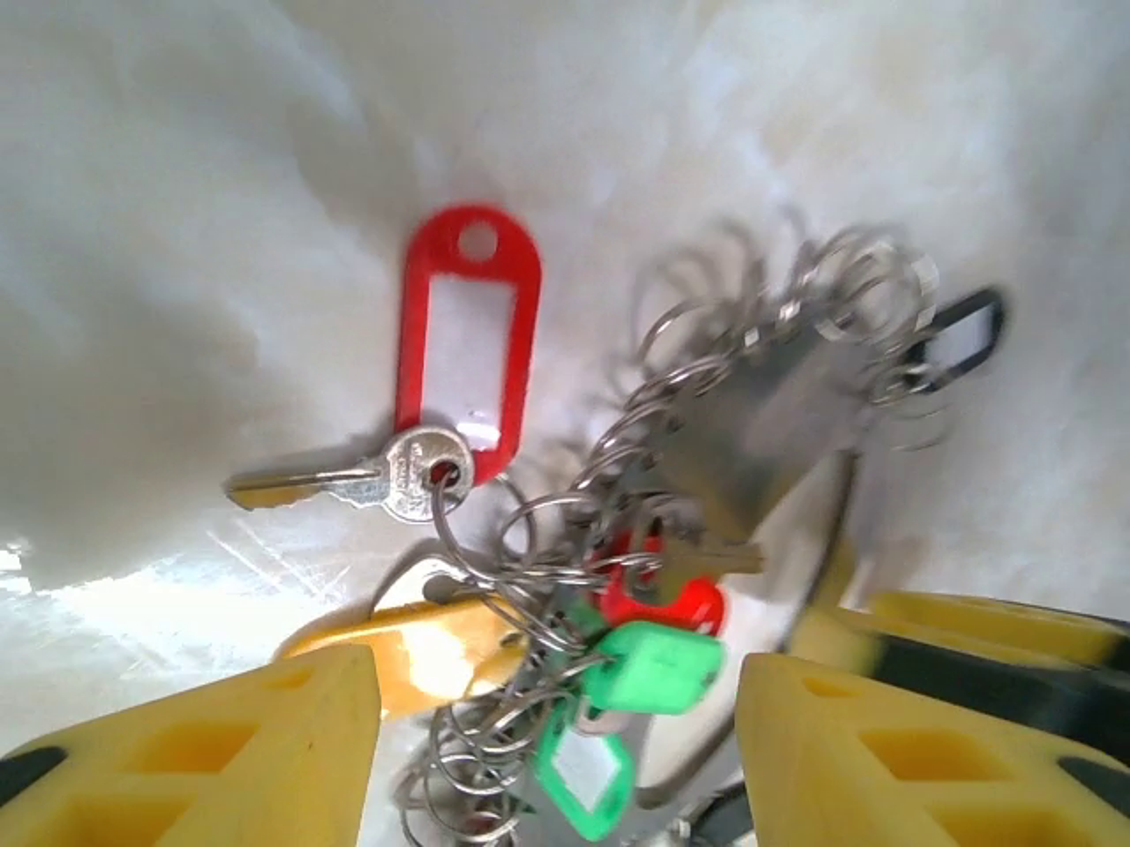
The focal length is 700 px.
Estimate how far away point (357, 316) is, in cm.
10.9
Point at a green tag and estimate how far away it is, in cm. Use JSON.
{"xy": [661, 671], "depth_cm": 16.1}
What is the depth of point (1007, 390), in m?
0.231
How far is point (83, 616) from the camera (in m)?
0.103
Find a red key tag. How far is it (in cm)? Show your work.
Location: (472, 265)
Opposite edges: (453, 428), (481, 205)
Apparent span = √((481 − 453)² + (428 − 205)²) = 225 px
Real span ≈ 3.9 cm
Depth = focal length × real span ÷ apparent span = 700 × 3.9 ÷ 225 = 12.1 cm
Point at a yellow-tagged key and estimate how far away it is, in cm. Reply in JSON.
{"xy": [436, 653], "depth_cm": 13.5}
